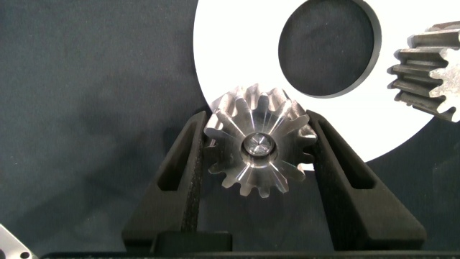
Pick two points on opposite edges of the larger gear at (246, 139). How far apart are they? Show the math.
True span ≈ 4.4 cm
Endpoints: (205, 133), (304, 149)
Span in pixels = √((304 − 205)² + (149 − 133)²) = 100 px
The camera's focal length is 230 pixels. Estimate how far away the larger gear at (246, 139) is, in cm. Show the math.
Distance from the camera = focal length × true span ÷ span in pixels = 230 × 4.4 ÷ 100 = 10.1 cm
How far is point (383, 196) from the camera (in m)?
0.073
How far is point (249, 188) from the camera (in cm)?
10.9
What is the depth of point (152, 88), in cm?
13.7
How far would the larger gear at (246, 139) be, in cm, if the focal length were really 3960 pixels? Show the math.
Distance from the camera = focal length × true span ÷ span in pixels = 3960 × 4.4 ÷ 100 = 174.2 cm
